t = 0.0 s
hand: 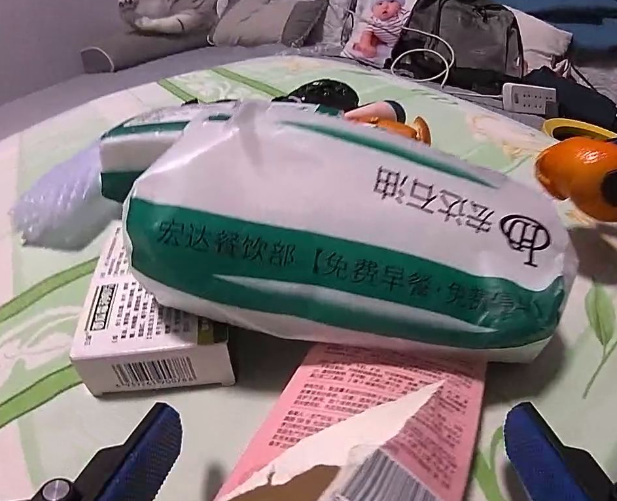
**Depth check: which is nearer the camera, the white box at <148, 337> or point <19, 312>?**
The white box at <148, 337>.

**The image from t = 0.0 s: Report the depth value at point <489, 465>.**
4.6 inches.

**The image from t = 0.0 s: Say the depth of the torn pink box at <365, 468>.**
3.2 inches.

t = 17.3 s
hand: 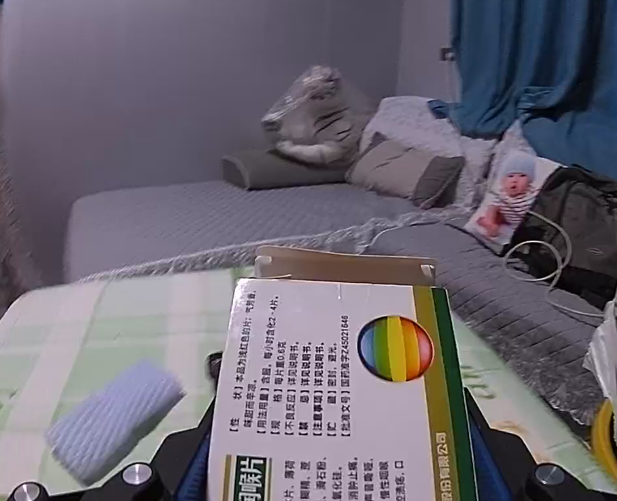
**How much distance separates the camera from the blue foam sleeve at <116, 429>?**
12.6 inches.

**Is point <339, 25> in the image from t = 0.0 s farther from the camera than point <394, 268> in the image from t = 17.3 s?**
Yep.

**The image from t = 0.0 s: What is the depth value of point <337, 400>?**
4.6 inches.

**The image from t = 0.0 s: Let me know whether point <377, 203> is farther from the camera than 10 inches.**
Nope.

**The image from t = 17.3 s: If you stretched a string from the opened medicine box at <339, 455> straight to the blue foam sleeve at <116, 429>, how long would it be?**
12.6 inches.

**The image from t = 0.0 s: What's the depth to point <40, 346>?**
6.6 inches.

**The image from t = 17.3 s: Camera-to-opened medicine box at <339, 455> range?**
3.4 inches.

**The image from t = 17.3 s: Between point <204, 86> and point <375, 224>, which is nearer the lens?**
Point <375, 224>.

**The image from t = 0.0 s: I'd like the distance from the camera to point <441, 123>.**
15.1 inches.

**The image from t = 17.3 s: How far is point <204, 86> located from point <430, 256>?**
54.7 inches.

